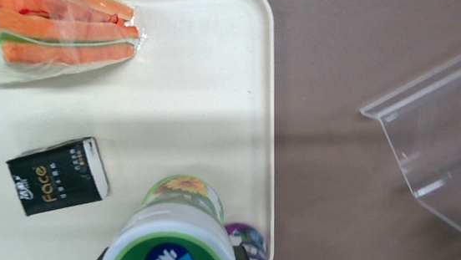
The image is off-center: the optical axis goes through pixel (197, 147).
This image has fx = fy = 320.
**Question:** Give the 3D coordinates of the black packet relative to the camera origin, in centimetres, with the axis convention x right, y down, z forward.
**Answer:** (-11.6, 2.4, 26.9)

